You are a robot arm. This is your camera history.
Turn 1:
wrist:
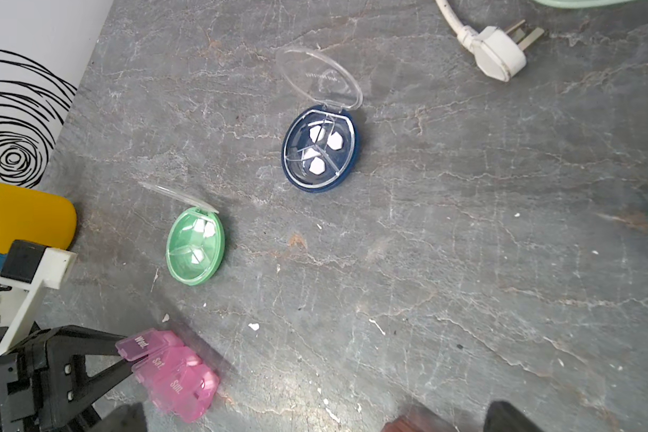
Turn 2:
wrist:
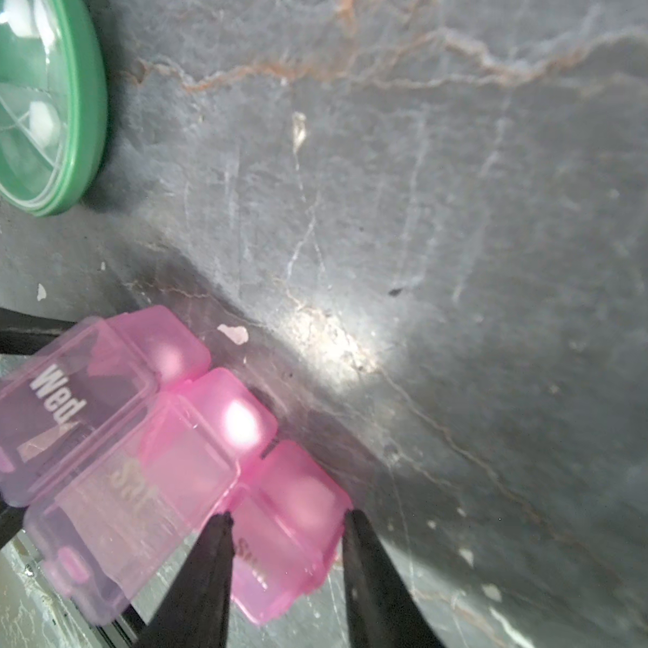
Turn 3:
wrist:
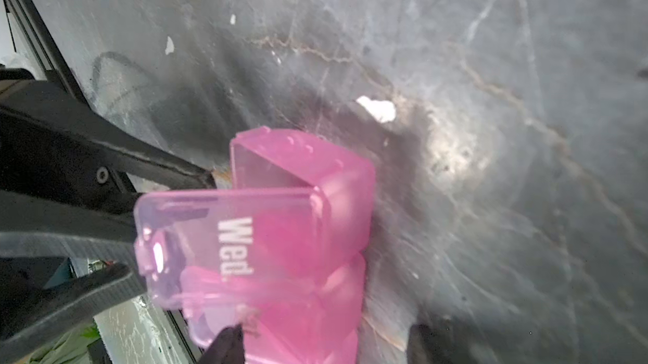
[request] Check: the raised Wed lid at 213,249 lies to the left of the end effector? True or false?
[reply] true
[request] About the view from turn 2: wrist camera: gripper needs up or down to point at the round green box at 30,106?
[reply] up
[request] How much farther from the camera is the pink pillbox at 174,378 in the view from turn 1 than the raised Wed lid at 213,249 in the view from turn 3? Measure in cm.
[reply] 24.9 cm
